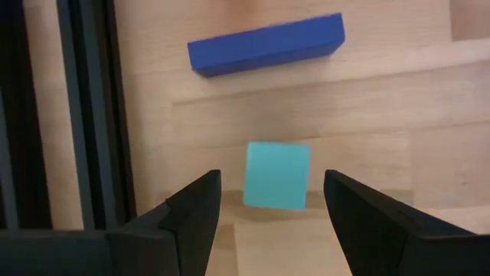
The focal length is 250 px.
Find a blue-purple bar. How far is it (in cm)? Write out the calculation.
Position in the image: (266, 44)
Edge pixels: (190, 60), (344, 32)
Size in the image = sqrt((344 - 190)^2 + (60 - 32)^2) = 157 px
Physical size: about 7.6 cm
Distance from the camera = focal length * physical size / size in the image = 250 * 7.6 / 157 = 12.1 cm
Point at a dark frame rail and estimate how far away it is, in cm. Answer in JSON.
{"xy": [90, 115], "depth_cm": 12.7}
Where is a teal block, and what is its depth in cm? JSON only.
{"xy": [277, 175], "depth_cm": 11.7}
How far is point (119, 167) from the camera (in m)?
0.133
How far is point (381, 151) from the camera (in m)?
0.143
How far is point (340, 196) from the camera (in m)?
0.088
